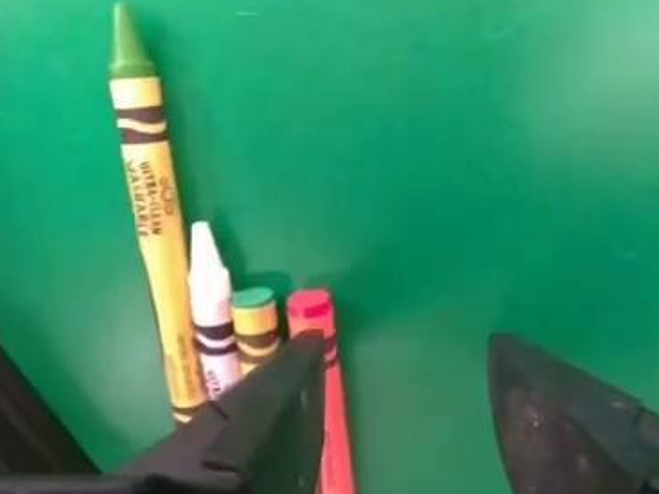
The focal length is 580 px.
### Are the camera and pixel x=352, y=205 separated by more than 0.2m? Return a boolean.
false

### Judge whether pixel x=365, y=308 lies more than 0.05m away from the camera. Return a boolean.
true

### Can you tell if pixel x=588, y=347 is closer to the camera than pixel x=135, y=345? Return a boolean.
true

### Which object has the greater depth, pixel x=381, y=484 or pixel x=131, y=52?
pixel x=381, y=484

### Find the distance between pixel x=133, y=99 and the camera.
0.104m

